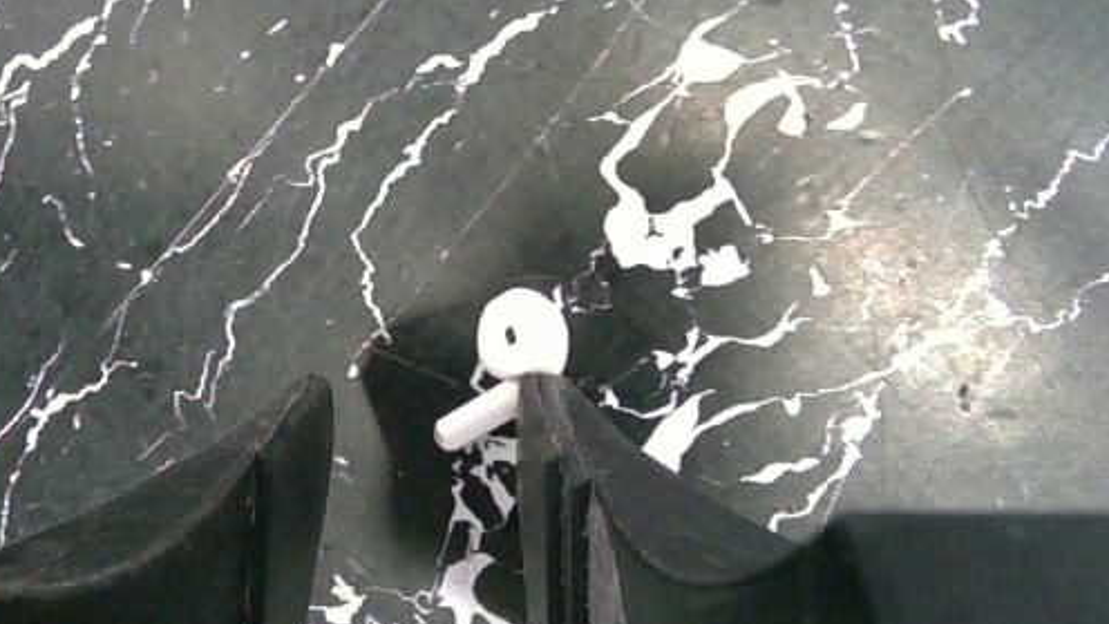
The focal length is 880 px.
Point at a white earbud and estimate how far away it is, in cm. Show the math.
Position in the image: (522, 338)
Endpoints: (485, 435), (542, 296)
Size in the image = √((542 - 485)² + (435 - 296)²) = 150 px
Physical size ≈ 2.6 cm
Depth = focal length × physical size / size in the image = 880 × 2.6 / 150 = 15.3 cm
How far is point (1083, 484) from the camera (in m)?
0.136
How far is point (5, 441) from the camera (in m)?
0.190
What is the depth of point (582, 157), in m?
0.151
